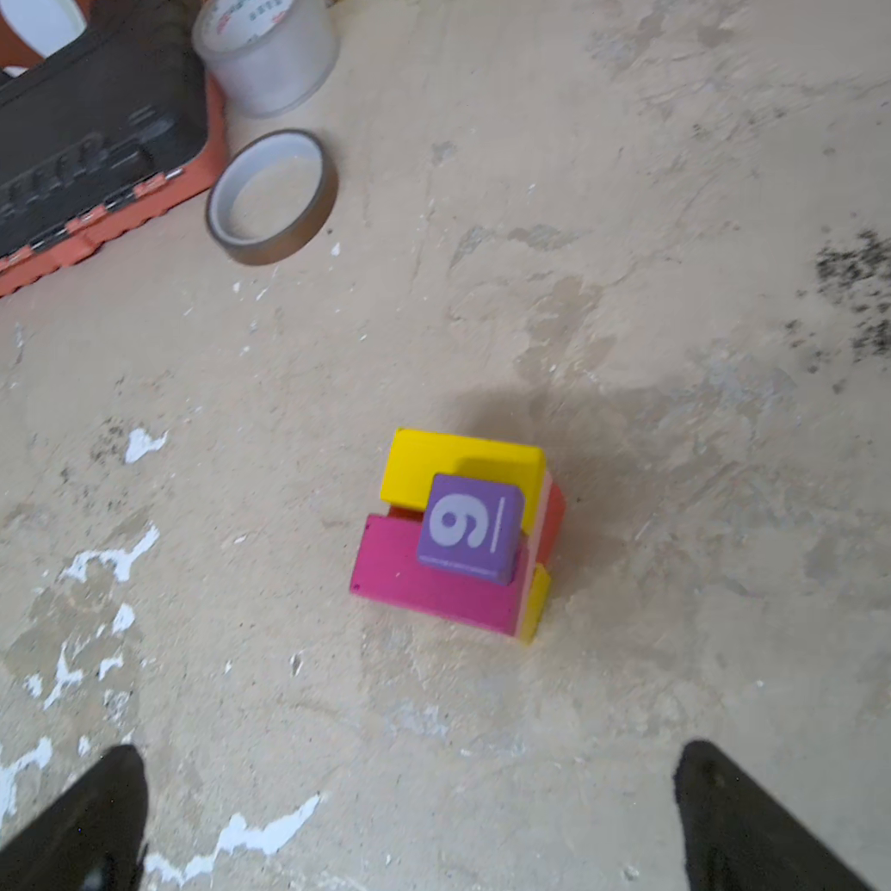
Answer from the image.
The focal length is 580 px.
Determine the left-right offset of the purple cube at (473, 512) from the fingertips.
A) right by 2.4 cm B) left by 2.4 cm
A
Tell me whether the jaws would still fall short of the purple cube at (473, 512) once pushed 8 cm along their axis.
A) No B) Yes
B
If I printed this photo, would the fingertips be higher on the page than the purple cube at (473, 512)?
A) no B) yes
A
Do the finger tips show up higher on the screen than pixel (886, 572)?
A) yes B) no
B
